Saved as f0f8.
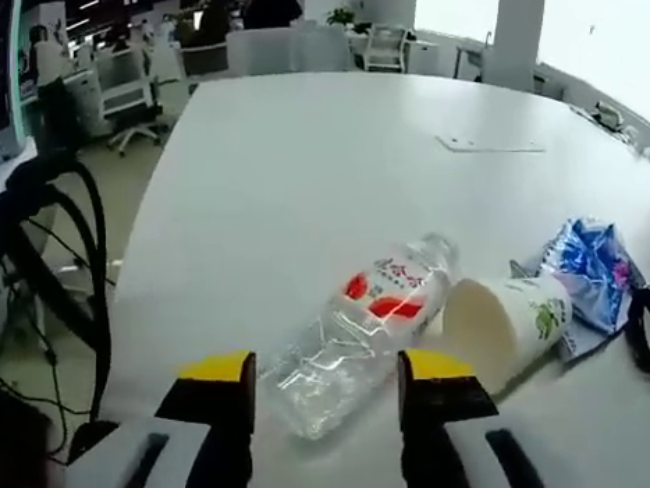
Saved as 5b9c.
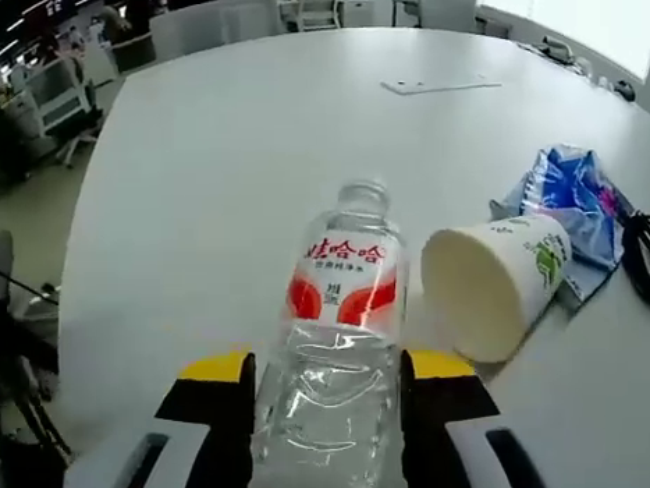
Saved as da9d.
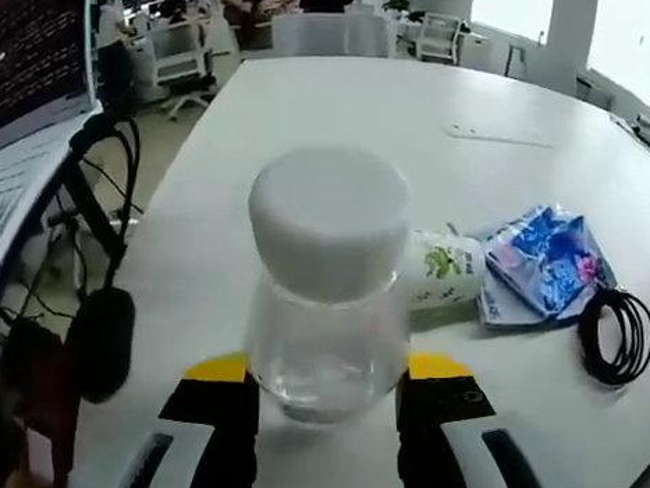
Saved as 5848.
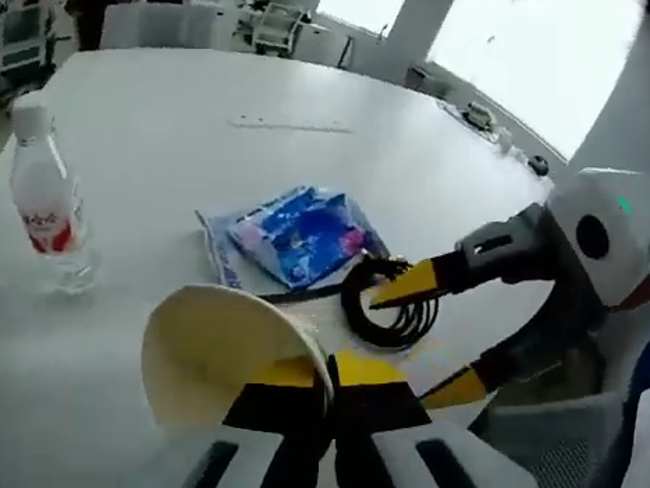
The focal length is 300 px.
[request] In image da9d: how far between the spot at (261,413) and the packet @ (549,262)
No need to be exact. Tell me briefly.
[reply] Just about 0.29 m.
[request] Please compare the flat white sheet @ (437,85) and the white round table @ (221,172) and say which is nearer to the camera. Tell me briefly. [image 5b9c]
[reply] The white round table, I think.
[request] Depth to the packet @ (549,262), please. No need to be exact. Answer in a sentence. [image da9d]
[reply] It's 0.23 m away.
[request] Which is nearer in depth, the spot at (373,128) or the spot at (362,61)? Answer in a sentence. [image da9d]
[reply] The spot at (373,128) is closest.
